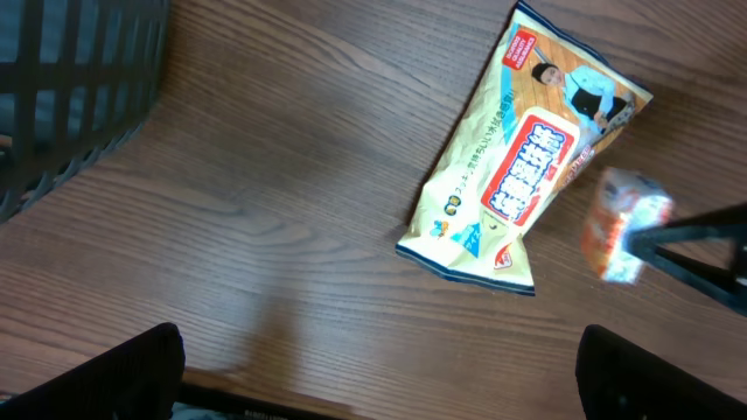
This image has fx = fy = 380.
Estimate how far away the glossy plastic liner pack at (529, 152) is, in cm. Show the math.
True span ≈ 22.6 cm
Endpoints: (461, 281), (586, 47)
Span in pixels = √((586 − 461)² + (281 − 47)²) = 265 px
Distance from the camera = focal length × true span / span in pixels = 380 × 22.6 / 265 = 32.4 cm
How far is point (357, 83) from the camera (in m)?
0.31
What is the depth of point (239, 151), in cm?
31.6
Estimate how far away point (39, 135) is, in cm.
14.2
